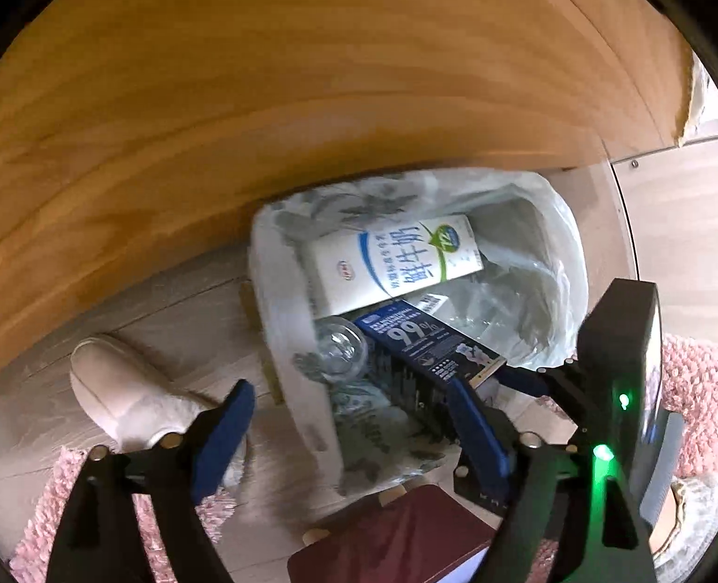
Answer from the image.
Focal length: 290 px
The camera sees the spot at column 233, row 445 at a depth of 3 inches.
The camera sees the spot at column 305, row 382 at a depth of 6 inches.
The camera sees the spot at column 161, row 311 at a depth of 11 inches.
